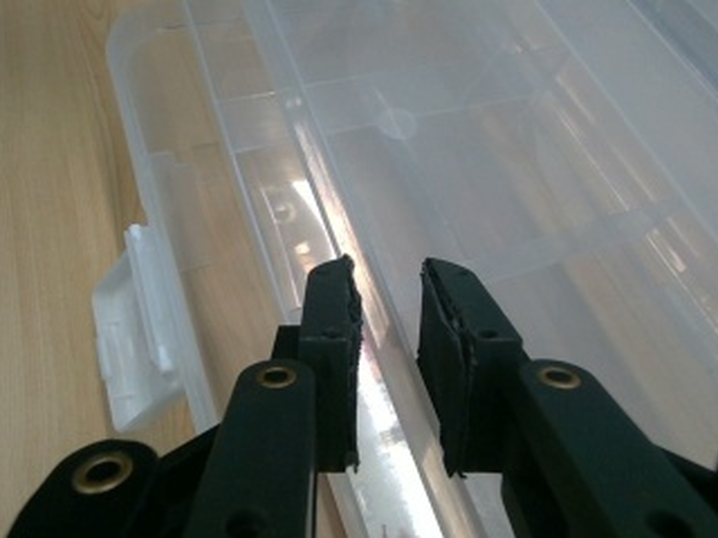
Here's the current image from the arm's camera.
Question: Which one is closer up, the spot at pixel [12, 480] or the spot at pixel [81, 126]?
Answer: the spot at pixel [12, 480]

Question: i need the depth for the spot at pixel [104, 122]
I need it in centimeters.
Answer: 32.7 centimeters

Question: If you stretched a string from the spot at pixel [104, 122] straight to the spot at pixel [198, 281], how long would it be? I need it in centimeters.
Answer: 14.1 centimeters

Question: Roughly how much farther back than the spot at pixel [108, 196] is the spot at pixel [23, 41]? I need it in centimeters.
Answer: 4.5 centimeters

